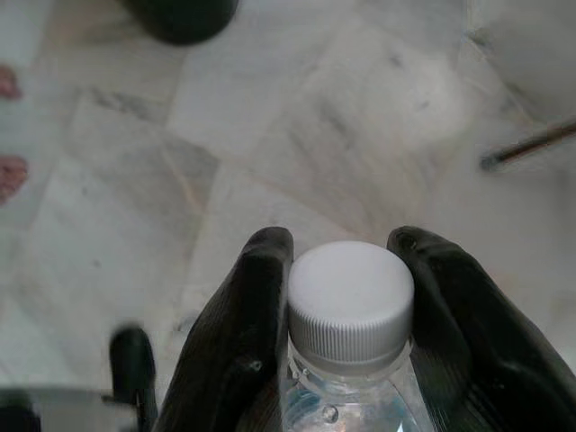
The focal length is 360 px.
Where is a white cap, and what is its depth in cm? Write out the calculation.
Position in the image: (351, 288)
Edges: (351, 241), (351, 374)
Size in pixels = 374 - 241 = 133 px
True size ≈ 2.9 cm
Depth = focal length · true size / size in pixels = 360 · 2.9 / 133 = 7.8 cm
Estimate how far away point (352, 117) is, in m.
0.708
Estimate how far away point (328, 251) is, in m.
0.085
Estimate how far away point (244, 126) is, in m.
0.719
